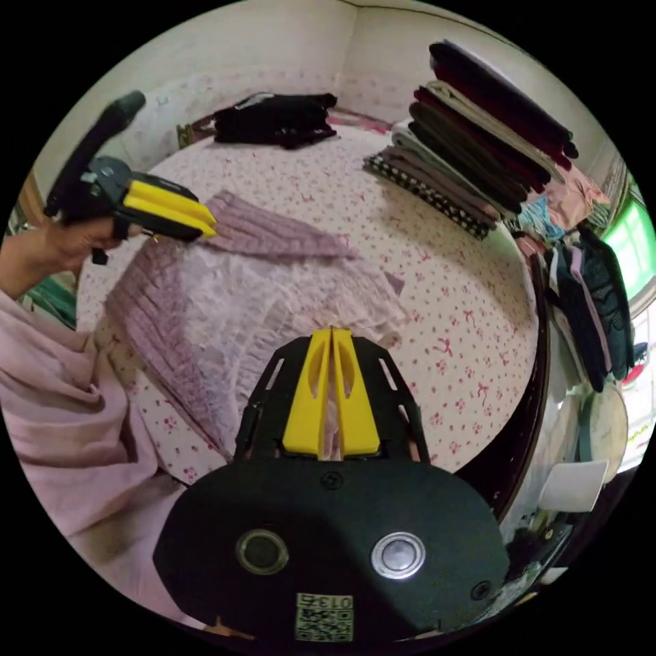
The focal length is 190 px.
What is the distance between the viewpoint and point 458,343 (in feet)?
0.88

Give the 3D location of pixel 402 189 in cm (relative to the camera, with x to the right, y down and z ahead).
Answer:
(20.7, -40.6, 43.0)

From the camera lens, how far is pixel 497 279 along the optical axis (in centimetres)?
35.8

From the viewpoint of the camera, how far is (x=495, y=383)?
0.832 feet

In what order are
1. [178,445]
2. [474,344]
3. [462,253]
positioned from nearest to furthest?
[178,445]
[474,344]
[462,253]

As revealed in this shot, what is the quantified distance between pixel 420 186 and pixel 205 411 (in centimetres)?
67.2

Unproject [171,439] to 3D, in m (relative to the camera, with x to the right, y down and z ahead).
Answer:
(-0.193, 0.130, 0.166)

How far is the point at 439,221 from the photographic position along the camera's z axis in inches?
15.57

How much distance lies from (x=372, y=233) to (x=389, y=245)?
4.1 centimetres

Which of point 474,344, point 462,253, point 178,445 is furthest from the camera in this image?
point 462,253

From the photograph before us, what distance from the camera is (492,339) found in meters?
0.29

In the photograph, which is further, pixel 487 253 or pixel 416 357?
pixel 487 253

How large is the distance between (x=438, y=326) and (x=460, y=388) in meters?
0.10

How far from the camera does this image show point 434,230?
0.37 m

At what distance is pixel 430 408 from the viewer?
8.90 inches

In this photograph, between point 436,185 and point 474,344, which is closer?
point 474,344

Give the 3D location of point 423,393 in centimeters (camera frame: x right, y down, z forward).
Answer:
(12.7, 8.1, 23.2)

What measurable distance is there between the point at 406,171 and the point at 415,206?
0.391 feet

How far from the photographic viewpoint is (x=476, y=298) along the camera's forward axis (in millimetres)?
315

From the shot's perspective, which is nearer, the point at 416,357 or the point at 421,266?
the point at 416,357

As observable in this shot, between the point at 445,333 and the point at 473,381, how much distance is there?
0.09m

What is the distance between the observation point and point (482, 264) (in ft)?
1.19

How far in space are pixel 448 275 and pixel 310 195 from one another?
333 mm
